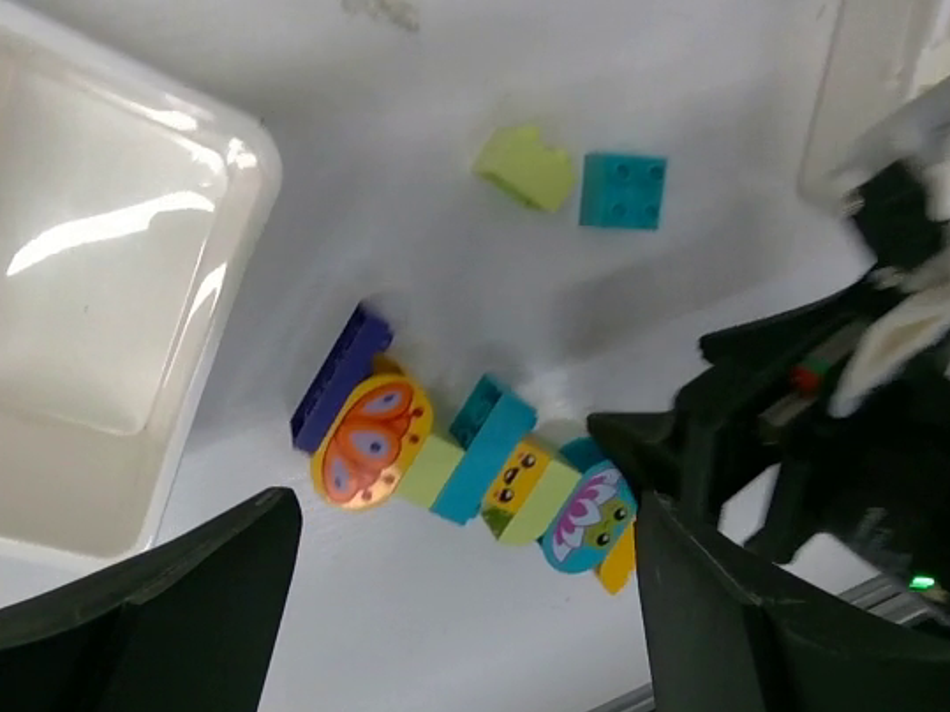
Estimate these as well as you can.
Compute the distance from the fingertips to the wider container @ [97, 198].
20.2 cm

